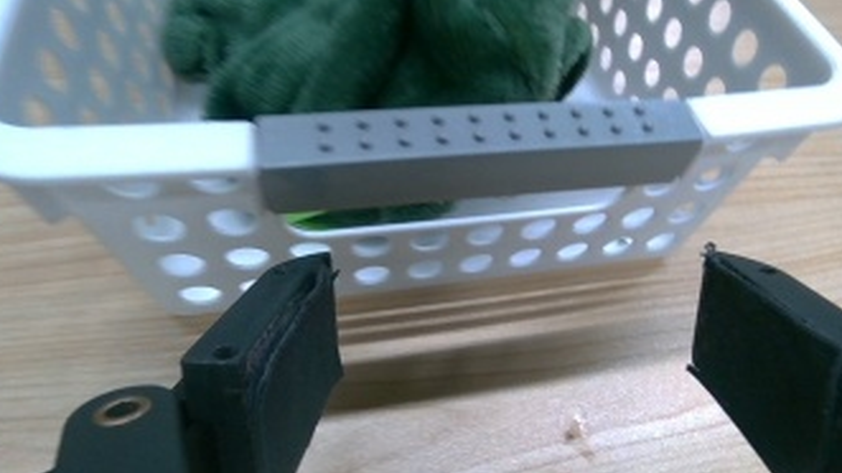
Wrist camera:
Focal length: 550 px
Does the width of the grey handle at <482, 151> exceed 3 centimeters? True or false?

False.

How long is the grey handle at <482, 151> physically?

Approx. 79 millimeters.

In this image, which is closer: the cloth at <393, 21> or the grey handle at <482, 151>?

The grey handle.

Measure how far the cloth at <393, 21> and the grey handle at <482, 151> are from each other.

Approx. 64 millimeters.

